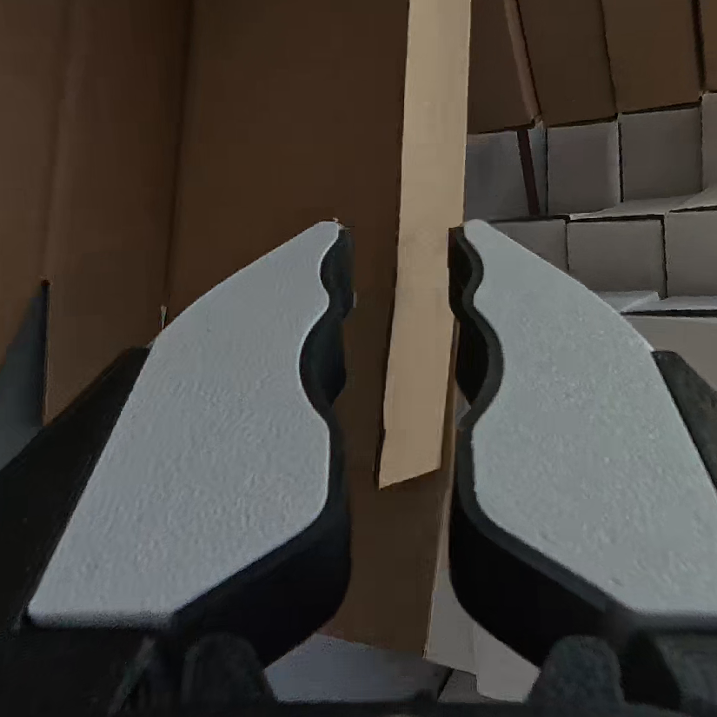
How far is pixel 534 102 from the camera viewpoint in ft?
1.188

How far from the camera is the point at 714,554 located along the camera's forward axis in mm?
69

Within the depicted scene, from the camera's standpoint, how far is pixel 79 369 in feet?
0.678

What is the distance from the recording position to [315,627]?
0.081 meters

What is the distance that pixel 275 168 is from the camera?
20.7 centimetres

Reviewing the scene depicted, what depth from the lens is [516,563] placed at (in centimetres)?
7.1

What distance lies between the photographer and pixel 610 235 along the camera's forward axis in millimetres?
362

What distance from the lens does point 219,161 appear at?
0.716ft

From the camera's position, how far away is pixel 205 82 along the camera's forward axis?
22.2cm
